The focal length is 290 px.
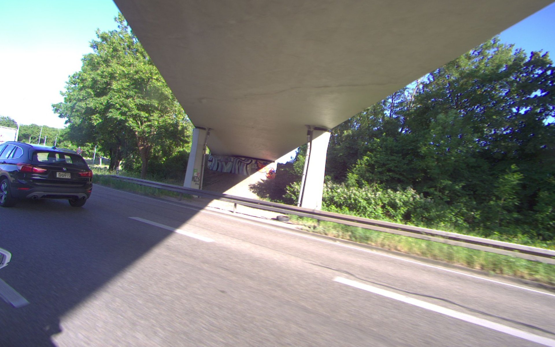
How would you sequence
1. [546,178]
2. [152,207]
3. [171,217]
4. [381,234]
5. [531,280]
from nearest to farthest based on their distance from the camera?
[531,280] < [381,234] < [171,217] < [152,207] < [546,178]

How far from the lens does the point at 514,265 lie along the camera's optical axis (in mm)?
6579

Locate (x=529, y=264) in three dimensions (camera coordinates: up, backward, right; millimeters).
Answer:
(-1867, -6656, 5859)

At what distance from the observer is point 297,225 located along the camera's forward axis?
10.3 metres

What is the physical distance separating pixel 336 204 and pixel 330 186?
107 inches

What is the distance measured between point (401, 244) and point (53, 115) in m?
47.1

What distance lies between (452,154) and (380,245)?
16.5m

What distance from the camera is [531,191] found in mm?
17368

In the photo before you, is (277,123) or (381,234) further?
(277,123)

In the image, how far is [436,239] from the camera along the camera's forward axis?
7.71 metres

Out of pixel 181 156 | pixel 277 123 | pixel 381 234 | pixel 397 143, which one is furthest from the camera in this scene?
pixel 181 156

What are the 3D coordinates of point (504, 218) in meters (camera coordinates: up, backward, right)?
(-2.13, -17.08, 13.52)

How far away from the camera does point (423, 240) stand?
7943 mm

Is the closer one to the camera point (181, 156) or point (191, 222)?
point (191, 222)

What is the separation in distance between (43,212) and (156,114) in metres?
17.8

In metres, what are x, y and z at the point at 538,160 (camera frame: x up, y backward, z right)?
(1.36, -18.92, 17.20)

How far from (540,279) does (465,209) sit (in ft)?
39.6

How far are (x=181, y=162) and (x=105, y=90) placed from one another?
13.9 meters

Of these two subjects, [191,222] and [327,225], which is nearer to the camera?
[191,222]

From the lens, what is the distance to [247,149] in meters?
28.2

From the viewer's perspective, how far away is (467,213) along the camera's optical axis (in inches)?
686

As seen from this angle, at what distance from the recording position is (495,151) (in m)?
20.0

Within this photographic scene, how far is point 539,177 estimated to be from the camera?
17123mm
